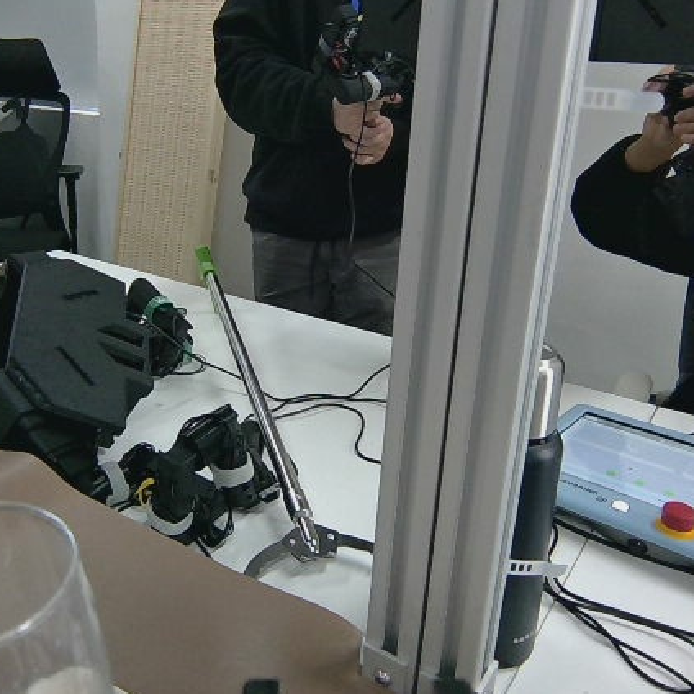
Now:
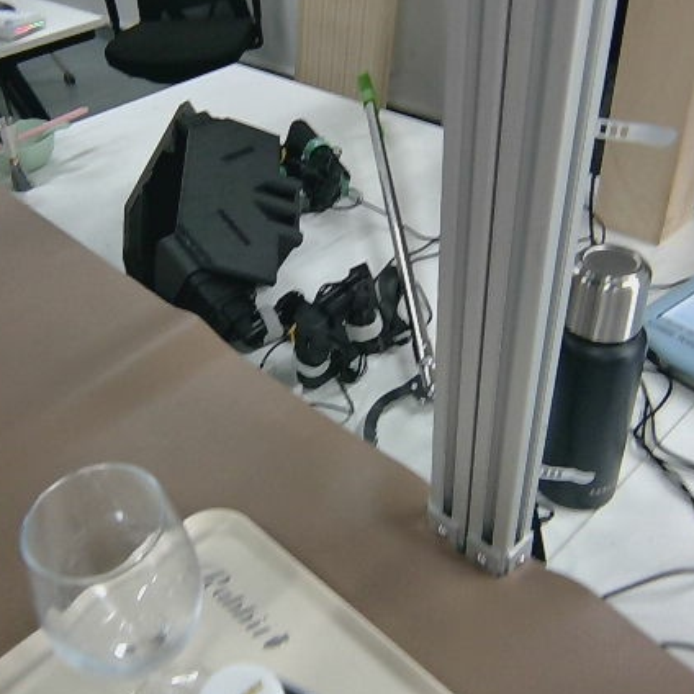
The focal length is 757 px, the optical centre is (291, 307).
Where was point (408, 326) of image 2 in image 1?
[276, 479]
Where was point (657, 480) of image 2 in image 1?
[573, 627]
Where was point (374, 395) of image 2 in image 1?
[245, 556]
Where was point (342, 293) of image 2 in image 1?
[212, 428]
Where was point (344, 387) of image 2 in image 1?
[208, 551]
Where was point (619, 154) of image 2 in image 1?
hidden
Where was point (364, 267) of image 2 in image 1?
[228, 407]
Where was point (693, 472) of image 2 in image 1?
[606, 615]
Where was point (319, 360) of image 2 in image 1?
[183, 512]
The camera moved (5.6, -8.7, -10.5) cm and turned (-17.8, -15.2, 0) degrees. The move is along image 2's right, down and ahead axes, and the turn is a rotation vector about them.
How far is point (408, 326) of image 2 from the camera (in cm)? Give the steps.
In image 1: (276, 479)
Lens distortion: small
Corrected for the turn = (276, 479) rotated by (17.8, 15.2, 0) degrees = (480, 241)
Parallax in y = 241 - 326 = -85 px
Pixels from centre = 241 - 307 = -66 px
Depth = (focal length × move down - pixels from centre × move ahead) / parallax = (757 × (-8.7) - (-66) × (-10.5)) / (-85) = (-6585.9 - 693) / (-85) = -7278.9 / (-85) = 85.6 cm
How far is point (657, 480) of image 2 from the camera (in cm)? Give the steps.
In image 1: (573, 627)
Lens distortion: small
Corrected for the turn = (573, 627) rotated by (17.8, 15.2, 0) degrees = (797, 399)
Parallax in x = 797 - 657 = 140 px
Pixels from centre = 797 - 291 = 506 px
Depth = (focal length × move right - pixels from centre × move ahead) / parallax = (757 × 5.6 - 506 × (-10.5)) / 140 = (4239.2 - (-5313)) / 140 = 9552.2 / 140 = 68.2 cm
